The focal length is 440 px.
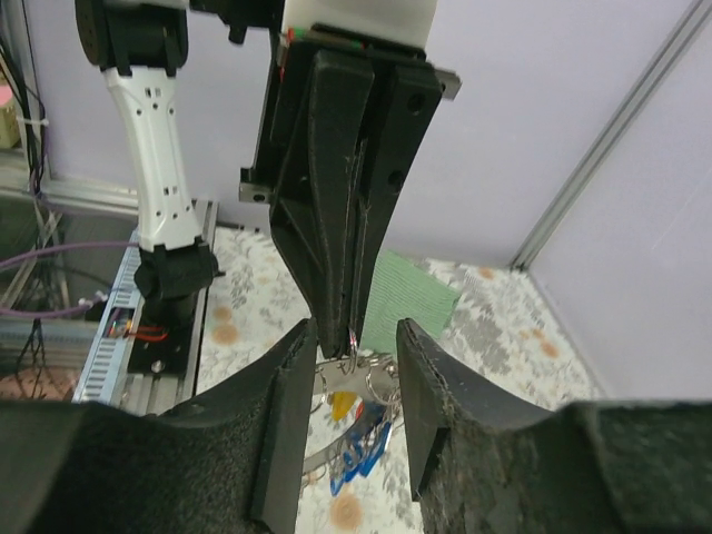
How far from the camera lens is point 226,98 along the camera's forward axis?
71.9 centimetres

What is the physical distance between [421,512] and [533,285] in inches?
38.73

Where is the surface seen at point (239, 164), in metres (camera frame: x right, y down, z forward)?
(-0.222, -0.199, 0.803)

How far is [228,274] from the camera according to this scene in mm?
722

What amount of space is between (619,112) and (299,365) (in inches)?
37.75

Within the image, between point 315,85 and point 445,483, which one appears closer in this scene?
point 445,483

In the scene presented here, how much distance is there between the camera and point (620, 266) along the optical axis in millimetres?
827

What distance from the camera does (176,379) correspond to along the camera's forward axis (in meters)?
0.56

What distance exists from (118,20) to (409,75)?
0.38m

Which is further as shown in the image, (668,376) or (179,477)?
(668,376)

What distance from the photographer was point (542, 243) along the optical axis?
1.03m

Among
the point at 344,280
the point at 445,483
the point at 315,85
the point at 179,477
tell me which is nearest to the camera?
the point at 179,477

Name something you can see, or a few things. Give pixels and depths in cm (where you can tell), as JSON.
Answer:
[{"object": "held ring", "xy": [355, 356]}, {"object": "green cloth", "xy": [418, 306], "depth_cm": 79.3}]

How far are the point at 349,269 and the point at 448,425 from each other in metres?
0.13

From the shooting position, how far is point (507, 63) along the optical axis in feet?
2.46

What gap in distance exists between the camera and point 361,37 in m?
0.17

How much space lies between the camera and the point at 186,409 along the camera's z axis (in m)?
0.07

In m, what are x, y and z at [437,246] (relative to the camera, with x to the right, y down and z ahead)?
(0.181, -0.060, 1.016)
